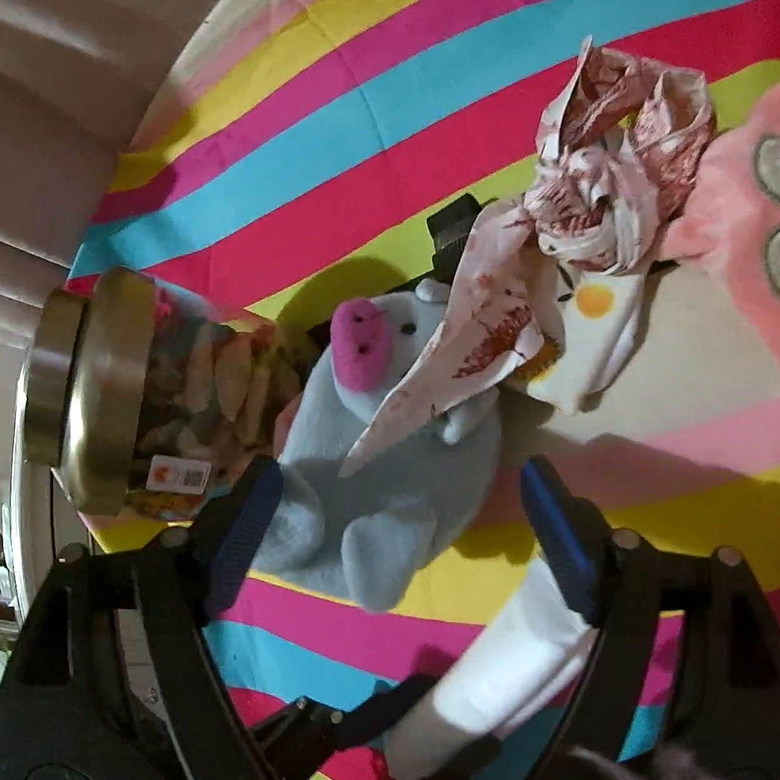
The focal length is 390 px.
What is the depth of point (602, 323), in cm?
12.0
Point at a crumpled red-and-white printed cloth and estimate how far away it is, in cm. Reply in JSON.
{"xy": [600, 174], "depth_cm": 9.5}
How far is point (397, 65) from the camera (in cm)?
22.5
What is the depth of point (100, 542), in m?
0.237
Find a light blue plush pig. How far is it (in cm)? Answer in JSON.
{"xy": [390, 467], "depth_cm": 12.3}
